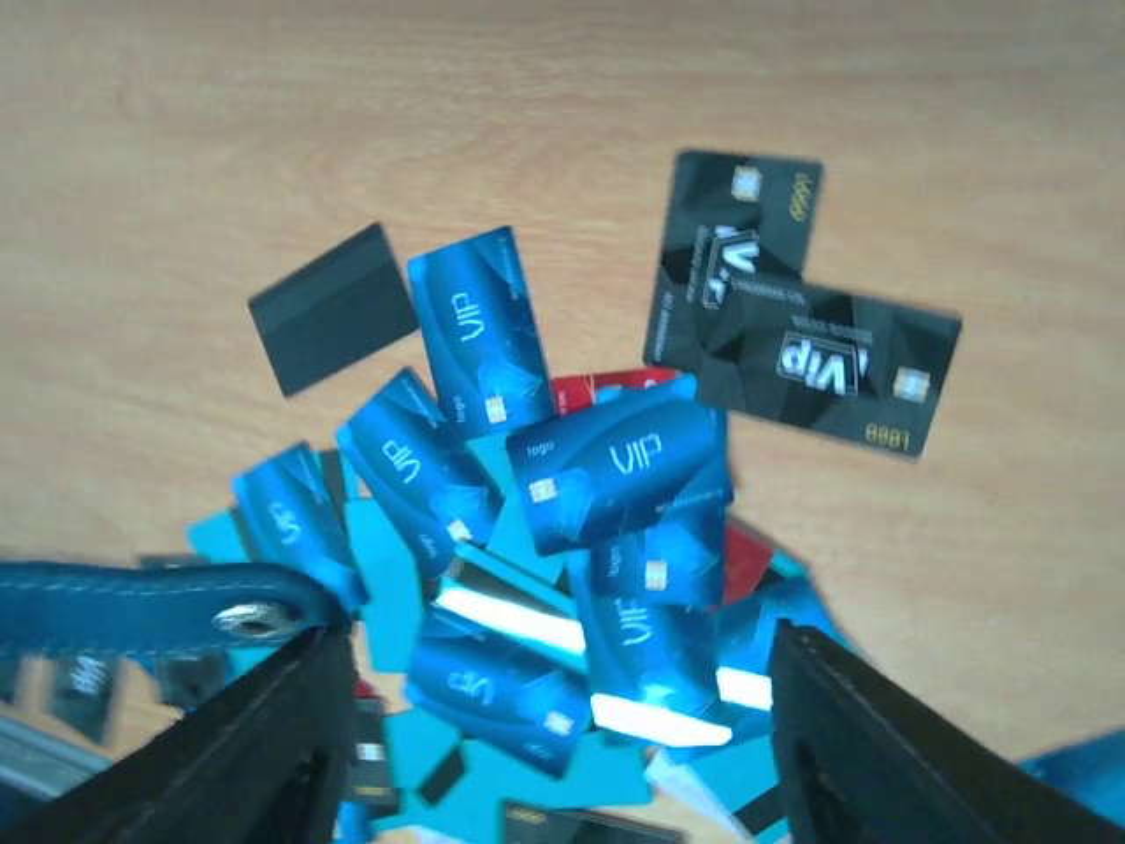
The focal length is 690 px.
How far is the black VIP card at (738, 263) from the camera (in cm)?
26.4
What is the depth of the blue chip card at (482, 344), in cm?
30.3
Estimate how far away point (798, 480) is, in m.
0.267
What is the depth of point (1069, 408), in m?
0.236
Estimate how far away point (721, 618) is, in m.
0.275
